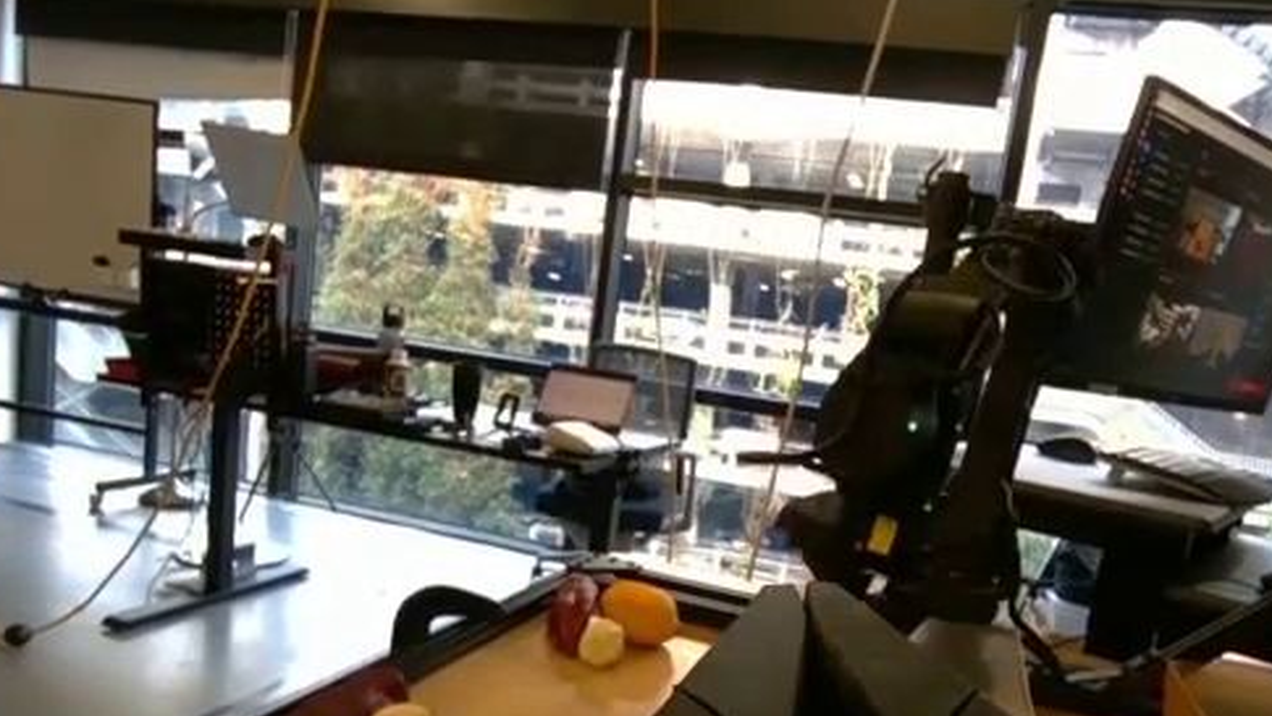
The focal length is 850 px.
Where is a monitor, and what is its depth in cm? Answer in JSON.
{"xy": [1223, 213], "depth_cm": 106.5}
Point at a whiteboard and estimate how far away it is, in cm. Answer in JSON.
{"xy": [40, 150], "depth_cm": 335.6}
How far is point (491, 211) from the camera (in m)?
3.420
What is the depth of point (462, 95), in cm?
338.5
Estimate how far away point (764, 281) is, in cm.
326.0
